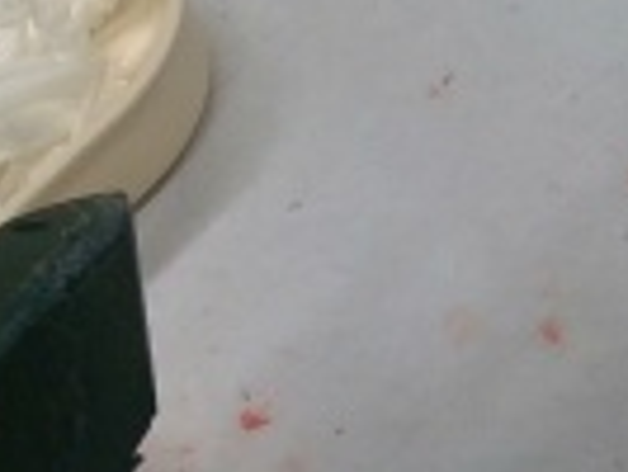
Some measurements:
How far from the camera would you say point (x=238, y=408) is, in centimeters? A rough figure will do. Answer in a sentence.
That's 16 cm.

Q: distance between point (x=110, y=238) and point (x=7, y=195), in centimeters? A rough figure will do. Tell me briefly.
Somewhere around 8 cm.

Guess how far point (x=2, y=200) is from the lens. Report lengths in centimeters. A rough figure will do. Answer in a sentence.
Its depth is about 17 cm.

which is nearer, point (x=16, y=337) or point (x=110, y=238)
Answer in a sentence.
Pretty sure it's point (x=16, y=337).

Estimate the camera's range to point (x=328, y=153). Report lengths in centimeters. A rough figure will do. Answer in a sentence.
That's 18 cm.

